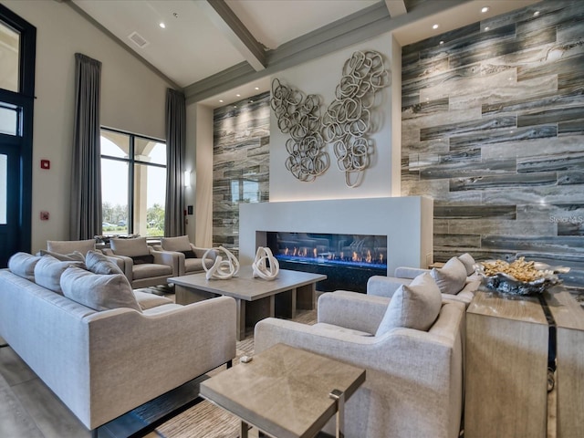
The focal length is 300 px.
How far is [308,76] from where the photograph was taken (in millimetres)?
5188

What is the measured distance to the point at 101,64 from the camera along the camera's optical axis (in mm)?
5742

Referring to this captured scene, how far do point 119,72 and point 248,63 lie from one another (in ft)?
8.62

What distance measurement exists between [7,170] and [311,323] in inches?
209

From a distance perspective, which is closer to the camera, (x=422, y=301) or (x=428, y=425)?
(x=428, y=425)

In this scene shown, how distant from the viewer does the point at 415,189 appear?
14.9 ft

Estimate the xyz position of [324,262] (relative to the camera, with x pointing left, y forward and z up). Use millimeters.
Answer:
(-549, 5098, -734)

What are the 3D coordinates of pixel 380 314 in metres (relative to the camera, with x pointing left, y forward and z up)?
(-0.63, 2.13, -0.67)

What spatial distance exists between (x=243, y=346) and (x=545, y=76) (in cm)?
471

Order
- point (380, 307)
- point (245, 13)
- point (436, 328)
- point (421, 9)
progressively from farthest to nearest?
point (245, 13) > point (421, 9) > point (380, 307) > point (436, 328)

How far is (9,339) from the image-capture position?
2414 millimetres

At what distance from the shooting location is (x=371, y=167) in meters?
4.52

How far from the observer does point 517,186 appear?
3822mm

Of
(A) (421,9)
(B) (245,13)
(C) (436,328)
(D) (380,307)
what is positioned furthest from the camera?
(B) (245,13)

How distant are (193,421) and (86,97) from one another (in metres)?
5.88

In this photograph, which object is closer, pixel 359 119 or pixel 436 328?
pixel 436 328

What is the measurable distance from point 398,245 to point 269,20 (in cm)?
409

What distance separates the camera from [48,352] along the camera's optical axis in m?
1.80

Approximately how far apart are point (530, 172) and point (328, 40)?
350cm

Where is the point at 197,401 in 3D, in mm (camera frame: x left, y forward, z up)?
(628, 2000, -1216)

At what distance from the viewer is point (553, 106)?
364 cm

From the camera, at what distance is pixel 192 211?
7074 millimetres

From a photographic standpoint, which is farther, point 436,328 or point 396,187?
point 396,187
